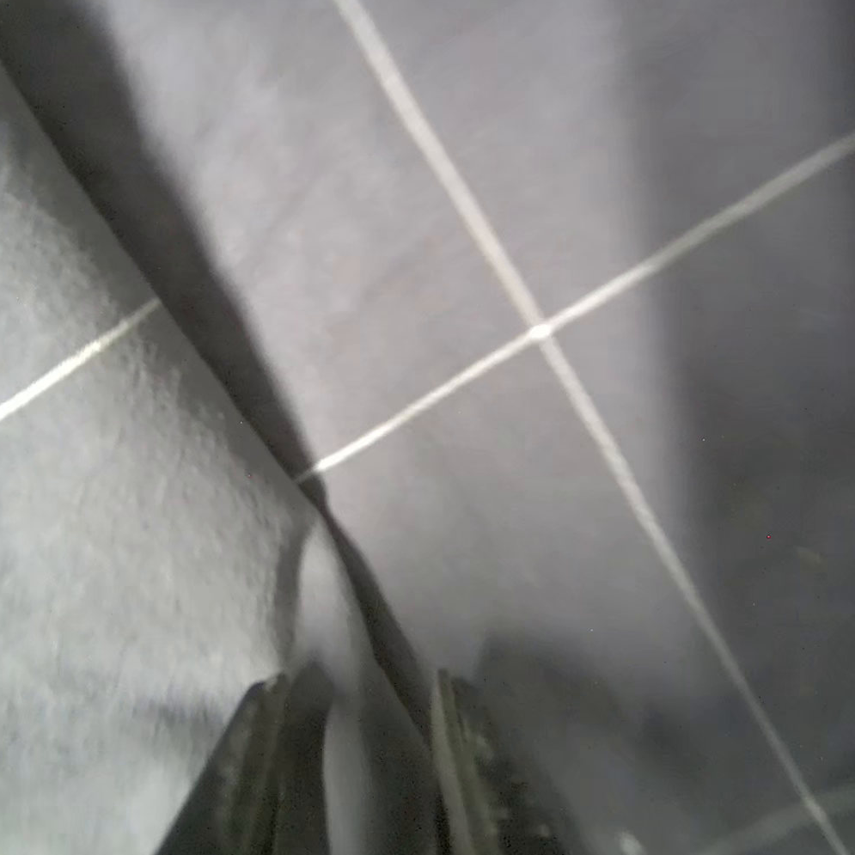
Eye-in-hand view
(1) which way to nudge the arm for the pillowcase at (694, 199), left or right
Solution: right
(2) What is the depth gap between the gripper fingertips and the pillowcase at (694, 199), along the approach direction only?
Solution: ~0.031 meters
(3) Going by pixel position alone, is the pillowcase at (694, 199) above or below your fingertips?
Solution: above
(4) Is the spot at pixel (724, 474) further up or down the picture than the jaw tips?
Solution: up
